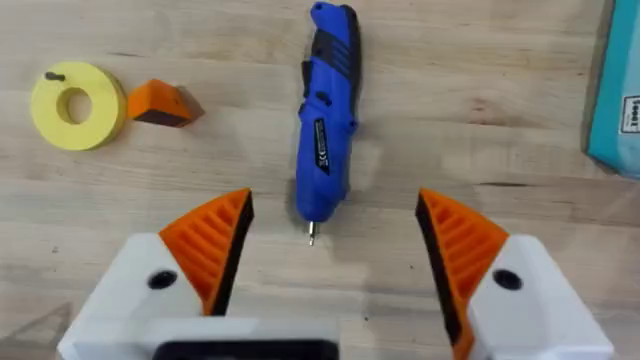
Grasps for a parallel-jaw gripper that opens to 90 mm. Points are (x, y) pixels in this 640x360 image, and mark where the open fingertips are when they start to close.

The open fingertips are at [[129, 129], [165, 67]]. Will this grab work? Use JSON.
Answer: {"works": true}

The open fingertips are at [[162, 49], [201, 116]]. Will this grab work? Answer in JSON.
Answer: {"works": false, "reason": "misses"}

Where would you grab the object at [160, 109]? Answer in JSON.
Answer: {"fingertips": [[115, 106], [193, 100]]}

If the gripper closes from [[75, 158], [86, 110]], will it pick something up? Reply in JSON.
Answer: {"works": true}

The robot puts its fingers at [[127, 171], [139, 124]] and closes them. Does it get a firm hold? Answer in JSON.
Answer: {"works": false, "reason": "misses"}

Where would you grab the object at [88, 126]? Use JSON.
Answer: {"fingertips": [[81, 104], [88, 54]]}

